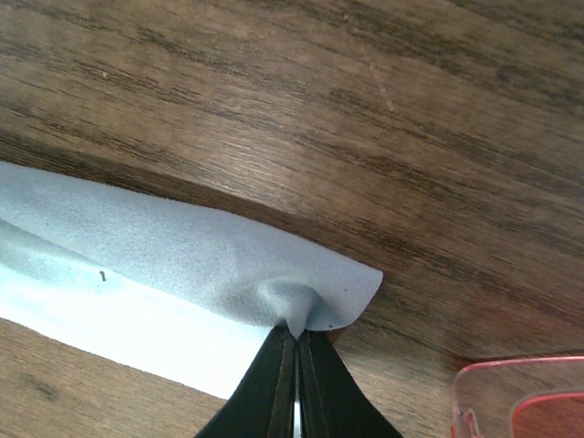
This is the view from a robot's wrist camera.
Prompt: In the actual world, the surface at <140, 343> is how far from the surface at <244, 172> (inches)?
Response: 2.7 inches

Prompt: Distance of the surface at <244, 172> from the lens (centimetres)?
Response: 7.9 centimetres

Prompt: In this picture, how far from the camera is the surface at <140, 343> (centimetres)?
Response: 11.0 centimetres

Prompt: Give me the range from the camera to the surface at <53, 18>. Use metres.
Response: 0.074 metres

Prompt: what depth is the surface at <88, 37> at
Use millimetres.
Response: 74 millimetres

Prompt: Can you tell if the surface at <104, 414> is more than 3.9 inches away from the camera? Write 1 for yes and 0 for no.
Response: 1

